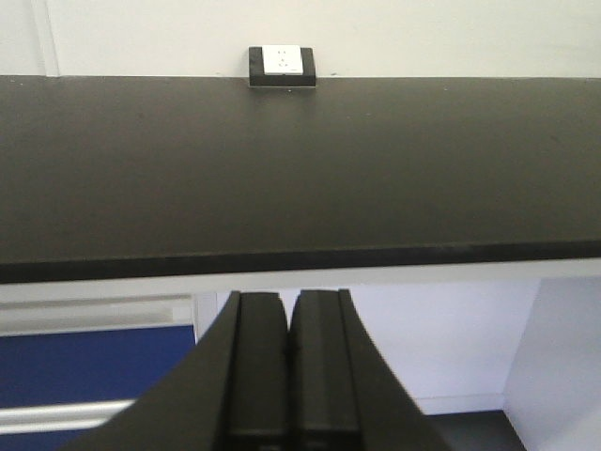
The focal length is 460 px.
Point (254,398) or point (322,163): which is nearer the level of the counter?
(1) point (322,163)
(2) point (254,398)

(1)

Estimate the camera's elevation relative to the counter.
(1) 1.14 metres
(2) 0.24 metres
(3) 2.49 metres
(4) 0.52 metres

(2)

